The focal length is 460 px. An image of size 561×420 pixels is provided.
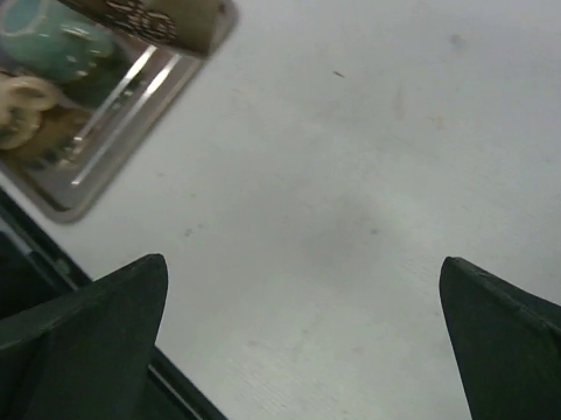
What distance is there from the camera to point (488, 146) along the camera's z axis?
0.42 m

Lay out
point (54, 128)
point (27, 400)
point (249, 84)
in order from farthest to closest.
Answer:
1. point (54, 128)
2. point (249, 84)
3. point (27, 400)

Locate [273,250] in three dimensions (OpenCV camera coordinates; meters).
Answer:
(-0.006, 0.040, 0.461)

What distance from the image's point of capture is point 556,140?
402mm

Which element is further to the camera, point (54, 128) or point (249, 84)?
point (54, 128)

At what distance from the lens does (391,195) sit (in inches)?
17.26

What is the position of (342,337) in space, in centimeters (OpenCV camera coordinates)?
(5.6, 11.5, 41.3)

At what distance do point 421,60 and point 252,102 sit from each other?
19.1cm

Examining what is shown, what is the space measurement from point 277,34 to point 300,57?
1.91 inches

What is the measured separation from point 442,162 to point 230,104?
9.79 inches

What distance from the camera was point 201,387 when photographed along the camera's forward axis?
44.2 cm

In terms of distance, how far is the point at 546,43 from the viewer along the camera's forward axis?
0.43m

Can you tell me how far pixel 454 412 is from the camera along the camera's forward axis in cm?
36.5

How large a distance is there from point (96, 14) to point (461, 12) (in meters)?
0.38

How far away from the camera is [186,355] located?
458mm

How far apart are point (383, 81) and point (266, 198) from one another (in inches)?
6.89

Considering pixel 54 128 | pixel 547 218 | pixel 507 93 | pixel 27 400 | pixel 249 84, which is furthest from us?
pixel 54 128

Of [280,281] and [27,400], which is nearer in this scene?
[27,400]

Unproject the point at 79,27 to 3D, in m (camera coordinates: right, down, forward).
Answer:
(-0.242, -0.221, 0.567)

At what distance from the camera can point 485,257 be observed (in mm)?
393

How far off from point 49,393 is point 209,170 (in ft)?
1.44

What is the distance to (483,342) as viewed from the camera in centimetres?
10.9
